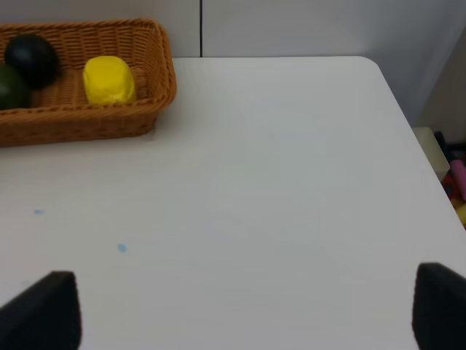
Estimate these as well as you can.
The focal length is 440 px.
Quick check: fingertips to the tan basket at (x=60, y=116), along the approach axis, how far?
35.8cm.
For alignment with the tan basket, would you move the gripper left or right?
Left.
